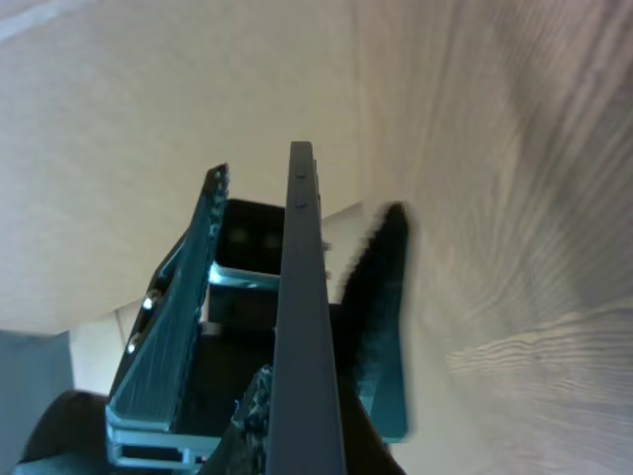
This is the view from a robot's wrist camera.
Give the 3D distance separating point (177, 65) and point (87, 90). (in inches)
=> 3.6 inches.
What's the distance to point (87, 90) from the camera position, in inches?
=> 16.6 inches.
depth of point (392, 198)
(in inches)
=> 27.1 inches.
